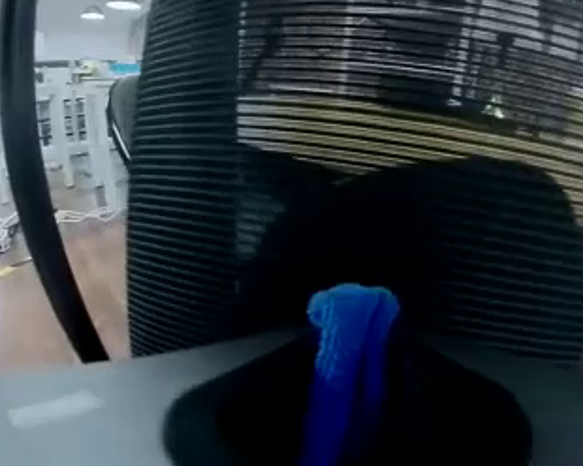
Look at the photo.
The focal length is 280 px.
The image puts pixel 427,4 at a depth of 10 centimetres.
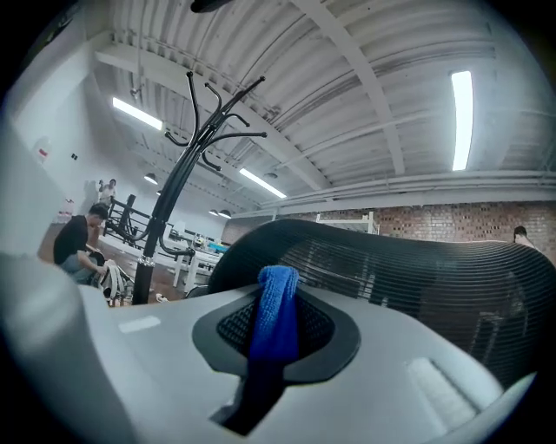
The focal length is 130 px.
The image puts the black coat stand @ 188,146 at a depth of 34 centimetres.
